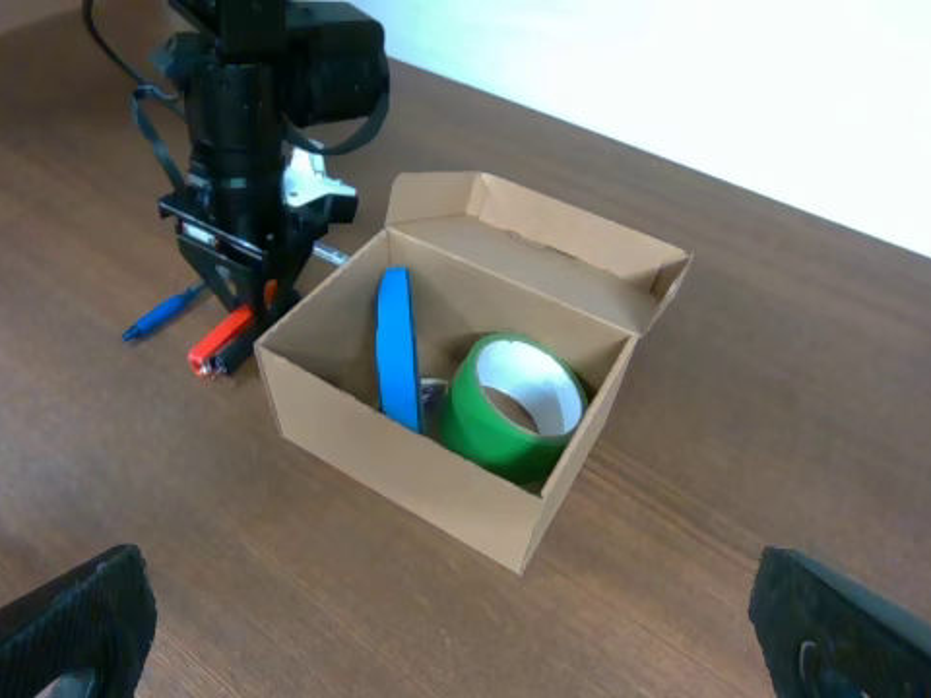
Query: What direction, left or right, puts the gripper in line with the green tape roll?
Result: right
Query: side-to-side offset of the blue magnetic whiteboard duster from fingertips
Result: left 4 centimetres
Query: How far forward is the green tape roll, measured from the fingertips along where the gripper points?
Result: approx. 33 centimetres
